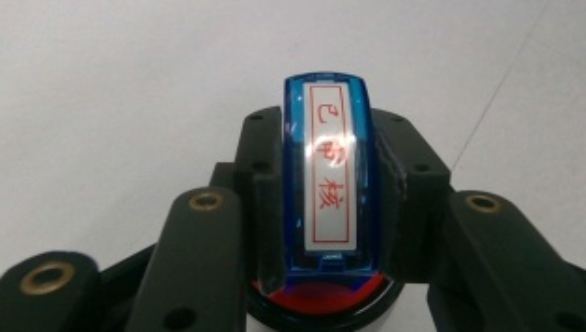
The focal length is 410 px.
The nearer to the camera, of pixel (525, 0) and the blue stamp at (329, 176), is the blue stamp at (329, 176).
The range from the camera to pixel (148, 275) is 6.0 centimeters.
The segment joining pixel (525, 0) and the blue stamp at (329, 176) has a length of 18.4 centimeters.
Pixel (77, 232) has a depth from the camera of 14.0 centimeters.
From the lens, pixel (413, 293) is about 14.1 centimeters away.
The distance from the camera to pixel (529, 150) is 17.2 centimeters.
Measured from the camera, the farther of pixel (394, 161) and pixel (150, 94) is pixel (150, 94).
